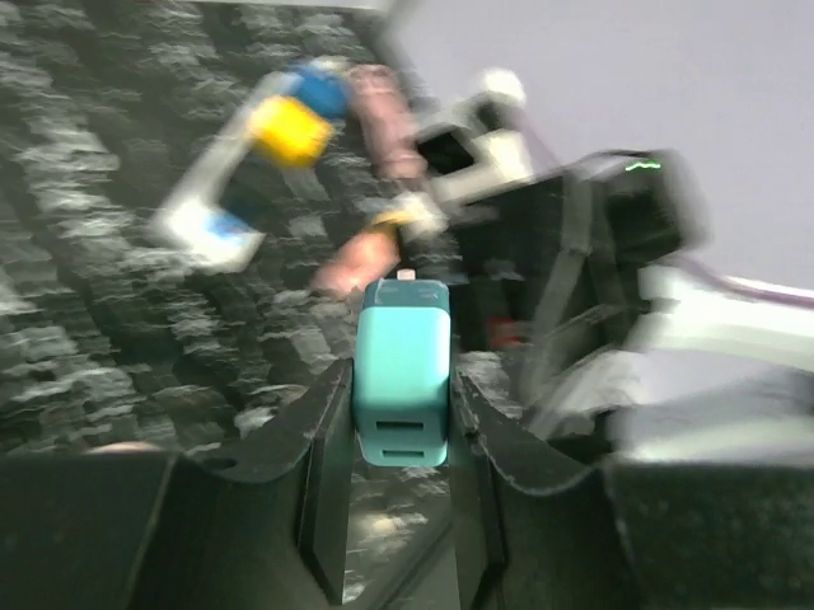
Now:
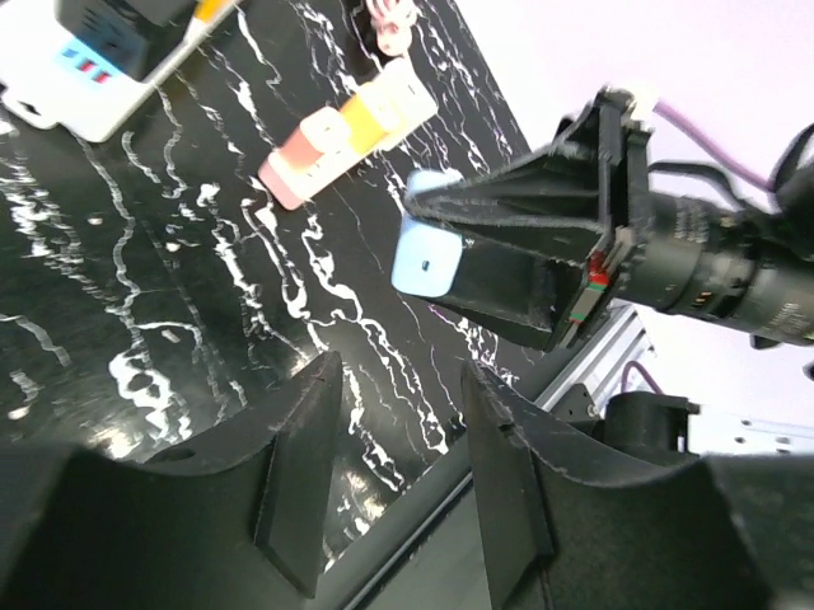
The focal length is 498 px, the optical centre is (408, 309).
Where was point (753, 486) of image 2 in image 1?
on the gripper
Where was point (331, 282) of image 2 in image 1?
hidden
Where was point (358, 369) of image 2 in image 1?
hidden
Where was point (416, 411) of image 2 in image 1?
hidden
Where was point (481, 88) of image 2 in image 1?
hidden
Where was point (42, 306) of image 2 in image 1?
[203, 374]
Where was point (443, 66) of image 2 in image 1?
hidden
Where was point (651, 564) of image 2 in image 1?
on the gripper
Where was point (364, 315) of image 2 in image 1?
hidden
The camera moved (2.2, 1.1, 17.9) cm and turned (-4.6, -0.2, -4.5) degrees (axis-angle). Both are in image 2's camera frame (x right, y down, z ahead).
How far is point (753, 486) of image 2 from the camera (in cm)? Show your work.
In image 1: it moves with the camera, so can't triangulate
Estimated depth ≈ 3.3 cm
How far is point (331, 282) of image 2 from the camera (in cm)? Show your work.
In image 1: hidden, so can't triangulate
Estimated depth ≈ 42.4 cm
